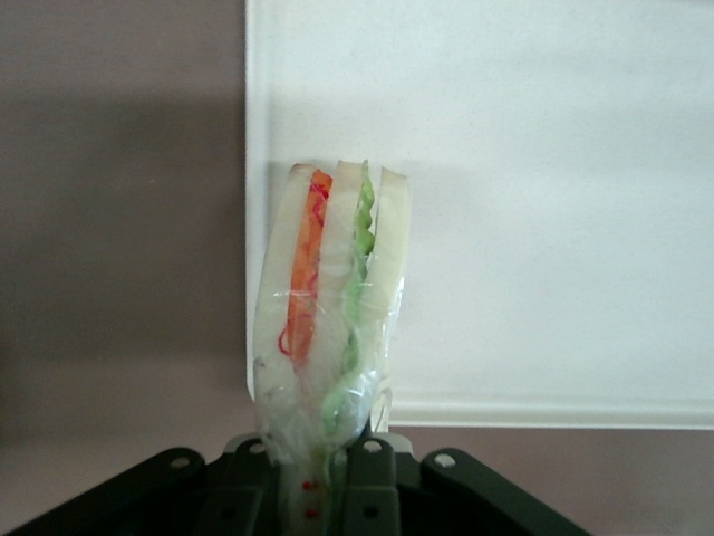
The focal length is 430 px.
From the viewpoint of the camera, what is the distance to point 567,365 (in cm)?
29.7

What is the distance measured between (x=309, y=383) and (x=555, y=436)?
0.280m

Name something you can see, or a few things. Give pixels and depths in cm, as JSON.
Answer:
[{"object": "sandwich", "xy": [329, 295], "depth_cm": 13.0}, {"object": "cream tray", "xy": [536, 223], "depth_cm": 25.0}]

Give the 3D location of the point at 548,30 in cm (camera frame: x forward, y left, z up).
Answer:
(20.8, -9.1, 11.8)

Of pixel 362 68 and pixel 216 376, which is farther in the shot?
pixel 216 376

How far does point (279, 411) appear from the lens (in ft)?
0.378

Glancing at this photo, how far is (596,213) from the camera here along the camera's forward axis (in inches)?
9.87

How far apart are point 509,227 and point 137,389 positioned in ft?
0.829

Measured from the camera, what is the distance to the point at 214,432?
29.8 cm

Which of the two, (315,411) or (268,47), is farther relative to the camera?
(268,47)

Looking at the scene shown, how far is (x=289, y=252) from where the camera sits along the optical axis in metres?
0.138

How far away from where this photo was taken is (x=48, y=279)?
0.242 meters

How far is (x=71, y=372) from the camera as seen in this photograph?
269 millimetres

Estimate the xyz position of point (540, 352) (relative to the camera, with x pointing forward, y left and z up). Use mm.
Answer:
(290, -121, -53)

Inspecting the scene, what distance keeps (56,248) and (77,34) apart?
0.110 metres

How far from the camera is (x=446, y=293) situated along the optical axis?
264 millimetres

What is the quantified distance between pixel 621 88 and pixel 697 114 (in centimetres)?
4.8

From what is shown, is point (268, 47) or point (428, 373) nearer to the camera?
point (268, 47)
